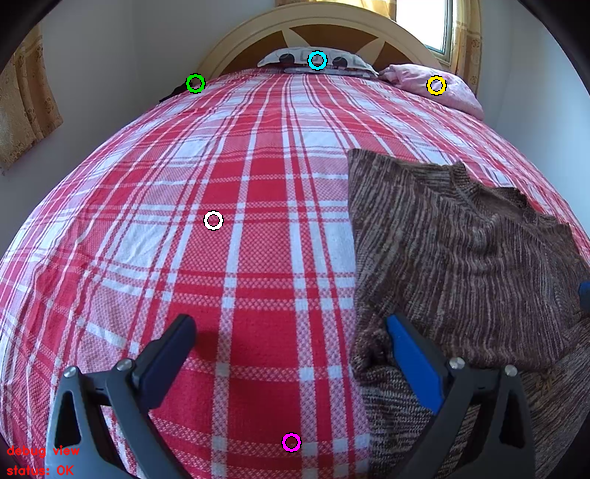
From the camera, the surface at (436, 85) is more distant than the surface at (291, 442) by 72.7 cm.
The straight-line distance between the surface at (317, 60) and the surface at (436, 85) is 63.1 cm.
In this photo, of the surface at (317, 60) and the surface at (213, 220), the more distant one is the surface at (317, 60).
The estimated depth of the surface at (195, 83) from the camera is 120.9 cm.
